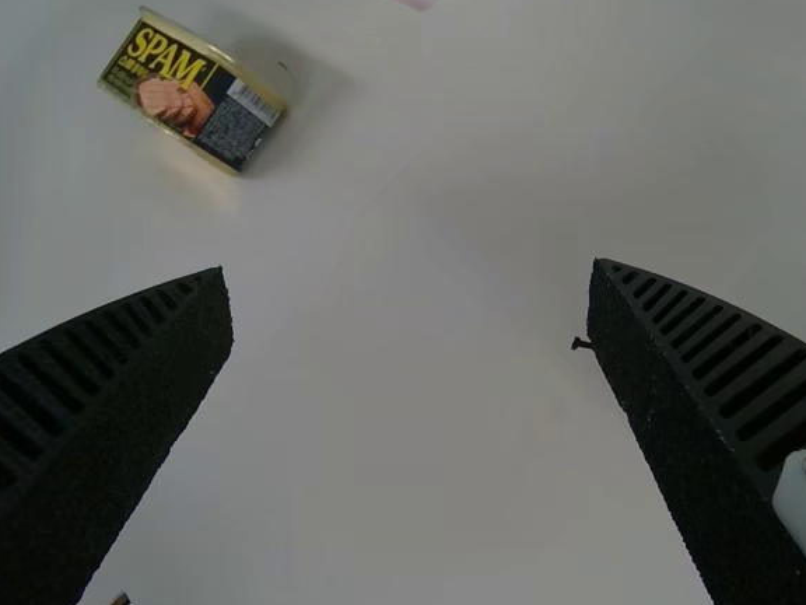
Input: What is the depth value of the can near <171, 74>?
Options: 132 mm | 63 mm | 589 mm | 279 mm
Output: 279 mm
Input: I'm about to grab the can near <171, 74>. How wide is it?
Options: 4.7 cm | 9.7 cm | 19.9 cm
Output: 4.7 cm
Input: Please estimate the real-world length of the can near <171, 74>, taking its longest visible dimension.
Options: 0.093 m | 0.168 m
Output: 0.093 m
